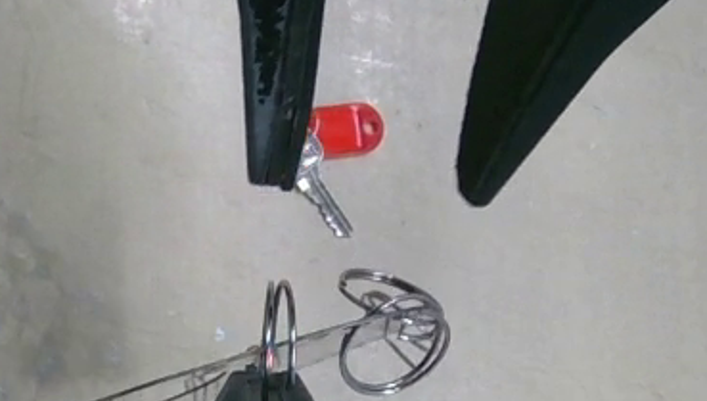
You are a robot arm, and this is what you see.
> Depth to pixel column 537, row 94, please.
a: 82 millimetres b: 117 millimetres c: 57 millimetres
b
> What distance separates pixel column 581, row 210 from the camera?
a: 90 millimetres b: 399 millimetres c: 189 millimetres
b
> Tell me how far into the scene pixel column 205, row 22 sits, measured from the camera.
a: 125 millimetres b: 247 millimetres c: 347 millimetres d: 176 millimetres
c
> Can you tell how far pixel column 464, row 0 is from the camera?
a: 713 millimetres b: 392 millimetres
b
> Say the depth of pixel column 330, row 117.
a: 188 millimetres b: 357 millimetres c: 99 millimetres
b
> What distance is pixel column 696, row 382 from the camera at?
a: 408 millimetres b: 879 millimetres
a
